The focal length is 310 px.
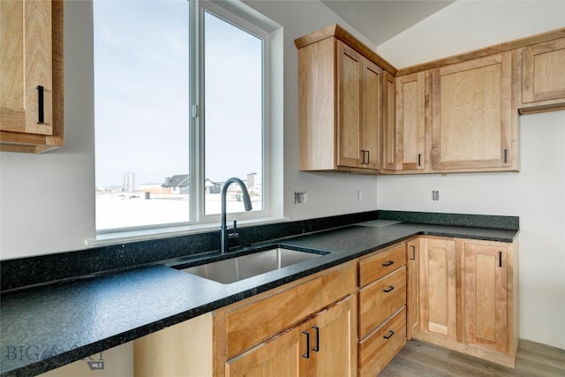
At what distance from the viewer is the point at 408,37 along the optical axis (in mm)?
3254

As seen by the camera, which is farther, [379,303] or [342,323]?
[379,303]

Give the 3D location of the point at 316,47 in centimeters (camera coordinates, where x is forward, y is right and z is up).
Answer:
(226, 25, 102)

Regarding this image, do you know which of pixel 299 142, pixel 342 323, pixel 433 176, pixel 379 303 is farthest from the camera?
pixel 433 176

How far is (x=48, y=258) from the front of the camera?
1.20 meters

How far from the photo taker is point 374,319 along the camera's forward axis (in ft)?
6.52

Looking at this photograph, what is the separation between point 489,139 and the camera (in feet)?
8.39

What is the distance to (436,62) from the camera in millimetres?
2756

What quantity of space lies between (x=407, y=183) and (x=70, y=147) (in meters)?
2.97

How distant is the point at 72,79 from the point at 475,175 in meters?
3.10

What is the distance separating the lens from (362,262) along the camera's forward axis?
6.01 ft

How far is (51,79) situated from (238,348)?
106 cm

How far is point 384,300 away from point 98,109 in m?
2.02

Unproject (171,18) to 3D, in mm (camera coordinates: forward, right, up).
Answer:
(1781, -633, 969)

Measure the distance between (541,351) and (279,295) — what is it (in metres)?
2.49

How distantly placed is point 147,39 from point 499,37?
9.56ft

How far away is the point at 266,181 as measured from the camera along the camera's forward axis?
7.60ft

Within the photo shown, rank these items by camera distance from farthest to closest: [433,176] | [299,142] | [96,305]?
[433,176] > [299,142] > [96,305]

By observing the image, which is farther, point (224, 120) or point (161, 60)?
point (224, 120)

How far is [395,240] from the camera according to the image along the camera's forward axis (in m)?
2.17

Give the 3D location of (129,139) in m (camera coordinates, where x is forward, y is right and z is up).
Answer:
(1.61, -0.79, 0.25)

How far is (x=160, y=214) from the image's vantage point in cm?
174

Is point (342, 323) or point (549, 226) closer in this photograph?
point (342, 323)
